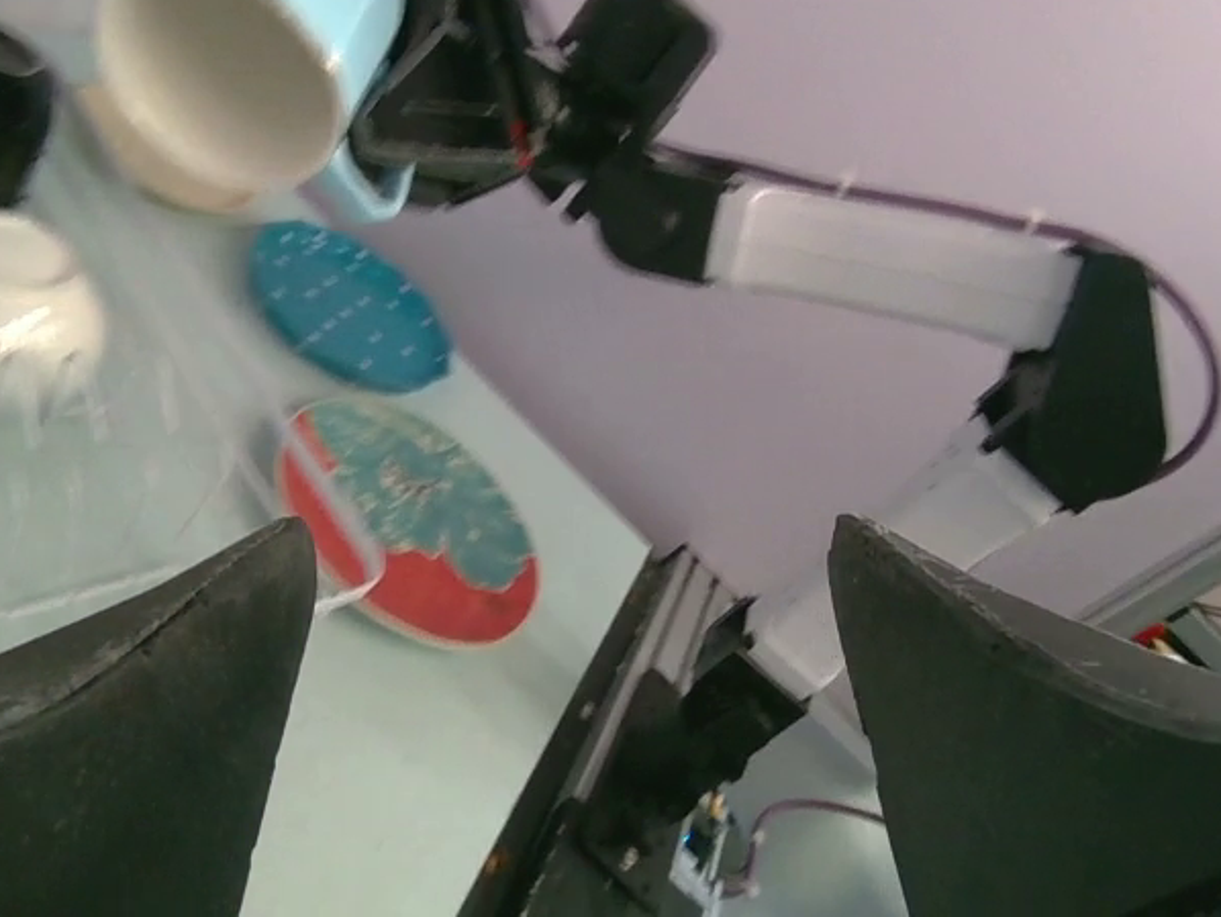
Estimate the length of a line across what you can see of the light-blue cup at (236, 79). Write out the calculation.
True size ≈ 8.8 cm
Opposite edges: (103, 79), (372, 79)
Size in pixels = 372 − 103 = 269 px
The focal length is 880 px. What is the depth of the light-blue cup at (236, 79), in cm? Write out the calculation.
Depth = focal length × true size ÷ size in pixels = 880 × 8.8 ÷ 269 = 28.8 cm
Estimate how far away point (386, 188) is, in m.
0.363
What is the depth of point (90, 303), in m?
0.461
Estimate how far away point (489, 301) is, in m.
0.896
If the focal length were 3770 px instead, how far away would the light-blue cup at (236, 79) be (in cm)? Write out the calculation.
Depth = focal length × true size ÷ size in pixels = 3770 × 8.8 ÷ 269 = 123.3 cm
